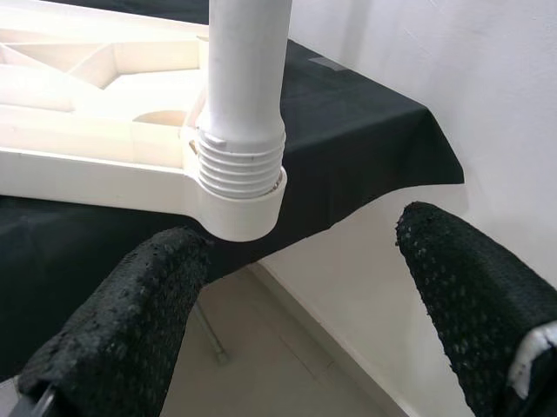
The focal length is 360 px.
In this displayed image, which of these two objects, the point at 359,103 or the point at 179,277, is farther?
the point at 359,103

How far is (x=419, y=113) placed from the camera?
424 millimetres

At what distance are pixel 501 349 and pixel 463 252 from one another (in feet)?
0.065

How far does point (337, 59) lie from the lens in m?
0.607

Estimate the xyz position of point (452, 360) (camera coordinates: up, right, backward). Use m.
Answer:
(-0.033, 0.037, -0.075)

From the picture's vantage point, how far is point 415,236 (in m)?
0.090

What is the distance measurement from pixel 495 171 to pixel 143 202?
43.3 centimetres

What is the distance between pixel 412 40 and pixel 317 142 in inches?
11.09

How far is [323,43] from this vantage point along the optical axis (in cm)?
62.1

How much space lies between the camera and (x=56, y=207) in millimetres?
229

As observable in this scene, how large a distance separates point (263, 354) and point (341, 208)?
0.585 meters

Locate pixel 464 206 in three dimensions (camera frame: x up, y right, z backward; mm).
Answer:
(2, 260, -500)

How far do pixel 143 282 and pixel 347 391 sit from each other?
88.5 centimetres

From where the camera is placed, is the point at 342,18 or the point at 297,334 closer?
the point at 342,18

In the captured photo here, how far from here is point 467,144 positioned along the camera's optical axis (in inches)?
18.63

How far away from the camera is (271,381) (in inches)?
32.12

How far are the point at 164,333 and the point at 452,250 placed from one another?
0.063 m

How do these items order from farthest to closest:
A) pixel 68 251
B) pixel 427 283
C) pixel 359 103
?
pixel 359 103 > pixel 68 251 > pixel 427 283

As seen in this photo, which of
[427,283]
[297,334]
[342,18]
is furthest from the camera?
[297,334]

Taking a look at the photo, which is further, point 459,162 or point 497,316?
point 459,162

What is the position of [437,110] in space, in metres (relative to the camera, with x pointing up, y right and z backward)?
(0.137, 0.218, -0.493)

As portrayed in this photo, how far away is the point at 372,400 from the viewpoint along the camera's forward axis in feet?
2.698

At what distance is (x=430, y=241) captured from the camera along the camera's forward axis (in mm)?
83
